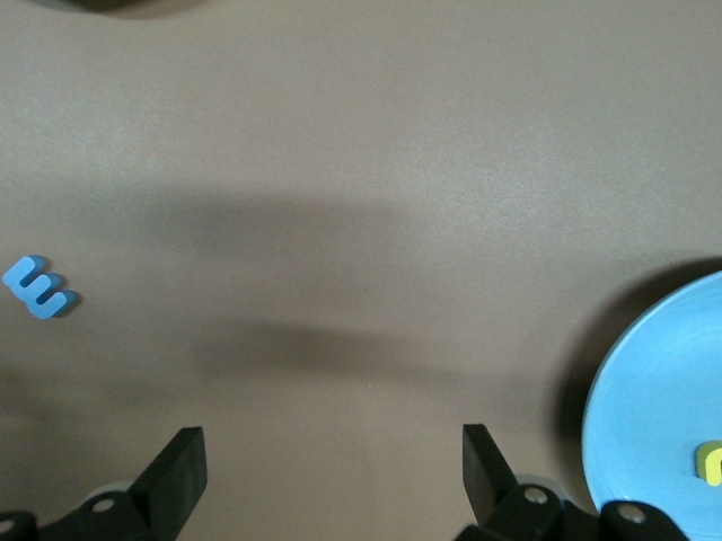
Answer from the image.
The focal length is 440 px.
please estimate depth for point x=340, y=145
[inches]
9.8 in.
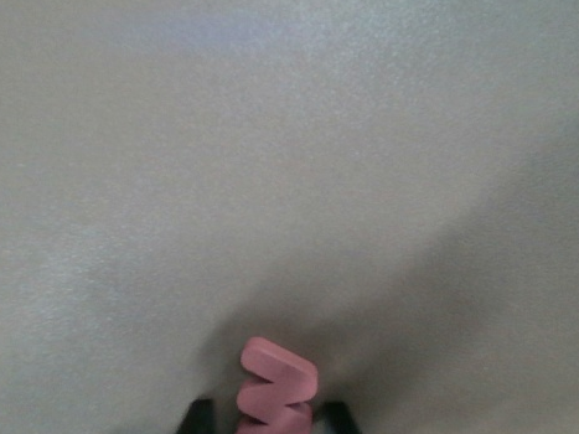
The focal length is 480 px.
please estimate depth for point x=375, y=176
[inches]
5.6 in.
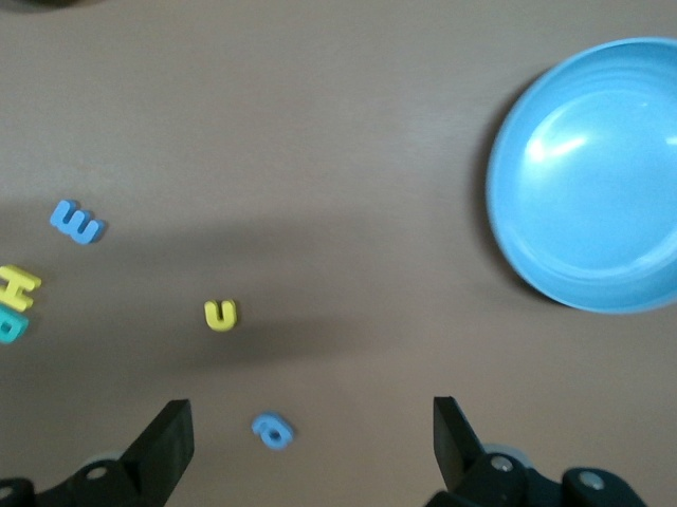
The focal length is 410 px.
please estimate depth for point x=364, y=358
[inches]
13.9 in.
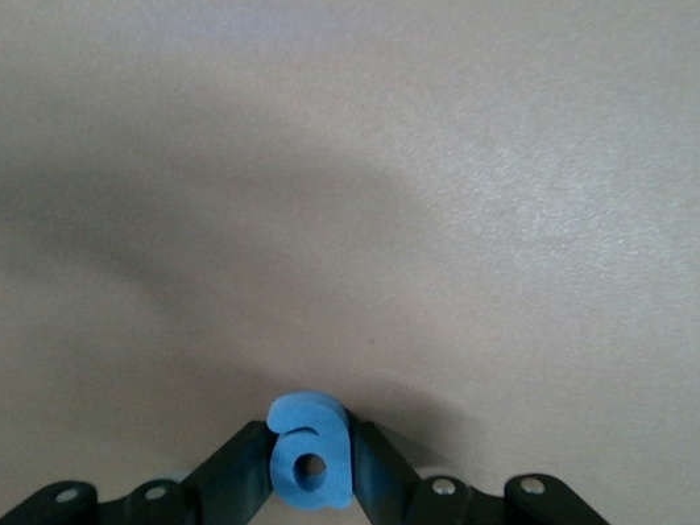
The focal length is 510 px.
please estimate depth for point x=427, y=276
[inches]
5.7 in.
